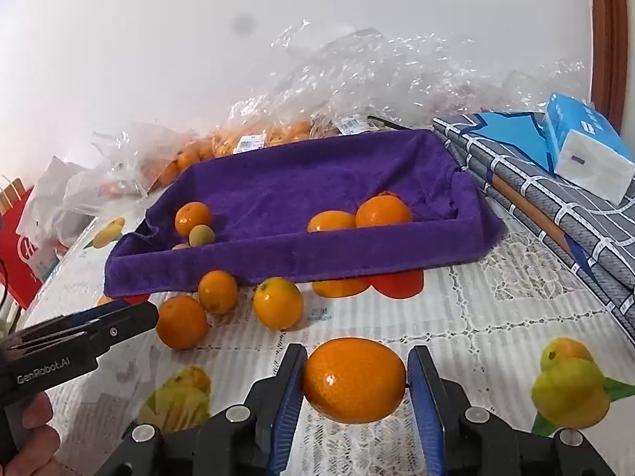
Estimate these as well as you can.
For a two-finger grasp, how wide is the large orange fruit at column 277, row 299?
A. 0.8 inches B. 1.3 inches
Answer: B
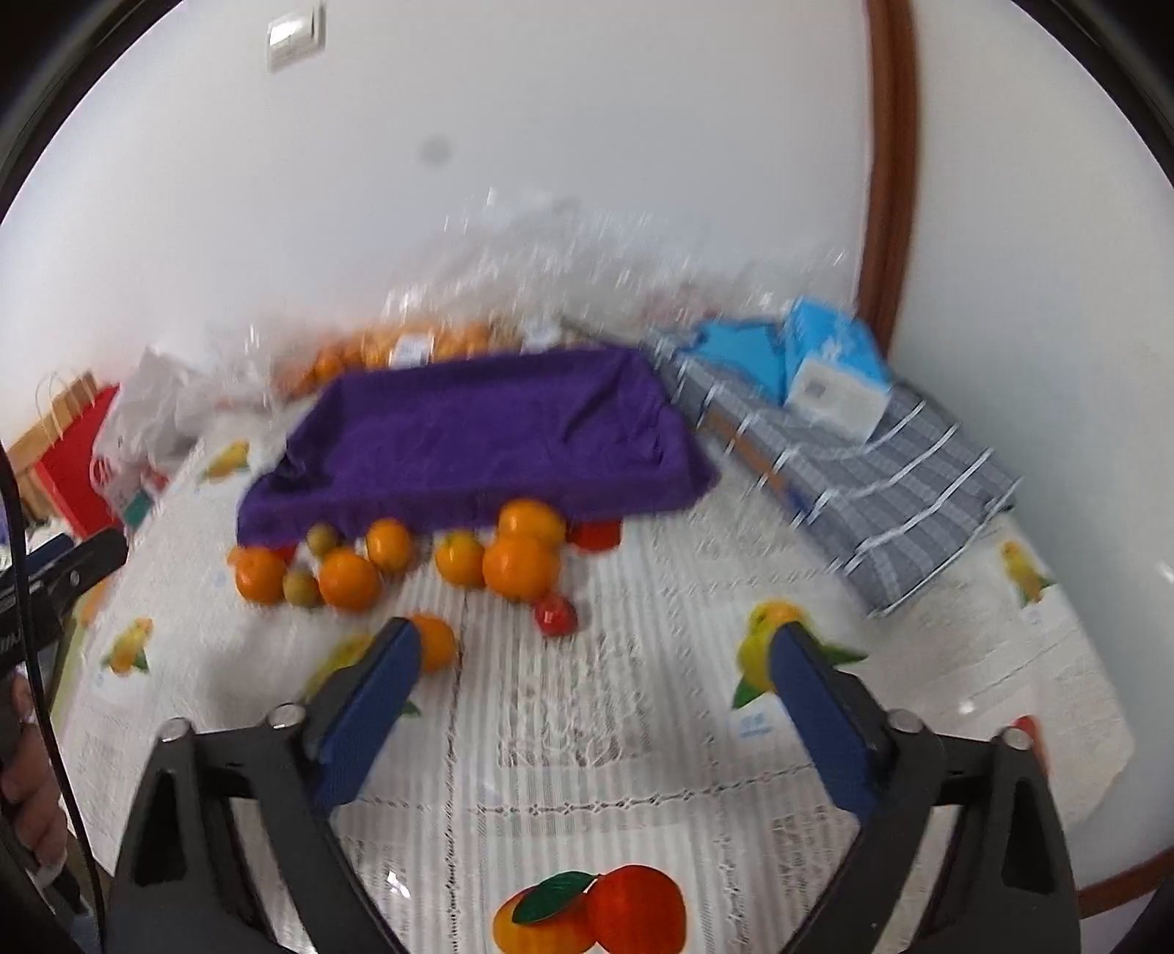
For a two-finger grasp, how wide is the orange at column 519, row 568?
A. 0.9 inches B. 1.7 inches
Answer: B
